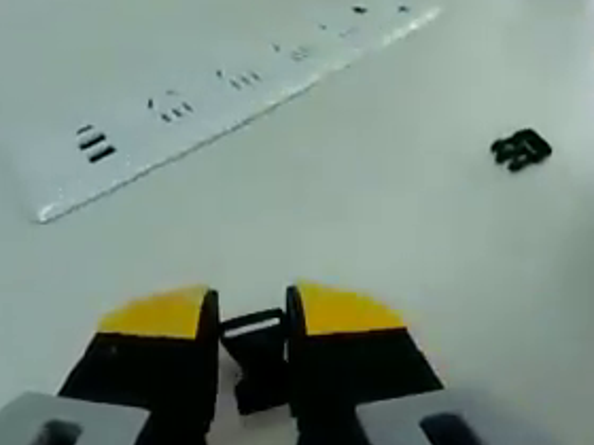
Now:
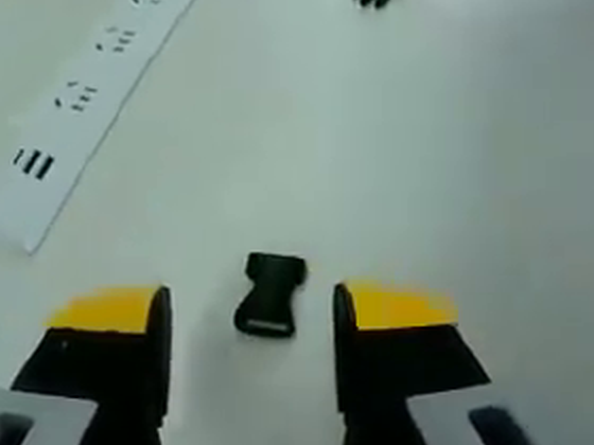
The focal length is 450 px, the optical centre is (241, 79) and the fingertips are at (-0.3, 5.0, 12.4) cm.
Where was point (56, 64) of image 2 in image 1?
[166, 71]
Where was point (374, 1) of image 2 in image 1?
[510, 161]
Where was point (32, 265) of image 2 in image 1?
[39, 234]
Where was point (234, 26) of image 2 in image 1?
[357, 122]
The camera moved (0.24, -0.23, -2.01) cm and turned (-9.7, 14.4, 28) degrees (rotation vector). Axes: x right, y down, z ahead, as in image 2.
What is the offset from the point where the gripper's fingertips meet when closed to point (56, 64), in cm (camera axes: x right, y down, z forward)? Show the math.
Match in image 1: (166, 71)
Lens distortion: too large to triangulate
Depth by eye ≈ 24.5 cm
Right of the camera ≈ -10.7 cm
Down from the camera ≈ -0.9 cm
From the fingertips = (right, down, depth) - fingertips = (-10.7, -0.9, 24.5) - (-0.3, 5.0, 12.4) = (-10.4, -5.9, 12.1) cm
Would the fingertips close on that exact spot? no
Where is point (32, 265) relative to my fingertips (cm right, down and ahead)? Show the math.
Match in image 1: (39, 234)
Lens distortion: too large to triangulate
Depth by eye ≈ 16.1 cm
Right of the camera ≈ -8.6 cm
Down from the camera ≈ 7.7 cm
From the fingertips = (right, down, depth) - fingertips = (-8.6, 7.7, 16.1) - (-0.3, 5.0, 12.4) = (-8.3, 2.7, 3.7) cm
Would the fingertips close on that exact spot? no
